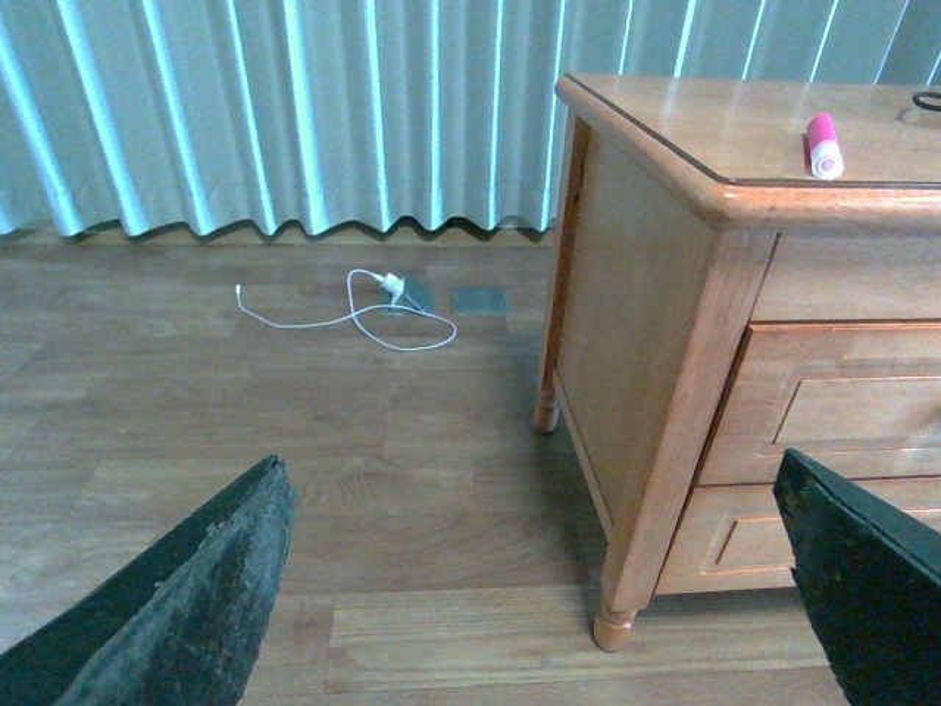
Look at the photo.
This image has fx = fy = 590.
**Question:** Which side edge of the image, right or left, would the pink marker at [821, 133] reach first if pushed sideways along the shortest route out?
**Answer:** right

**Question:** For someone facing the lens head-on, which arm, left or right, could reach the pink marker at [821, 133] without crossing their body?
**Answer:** left

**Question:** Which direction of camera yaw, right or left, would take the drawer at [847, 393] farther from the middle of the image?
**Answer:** left

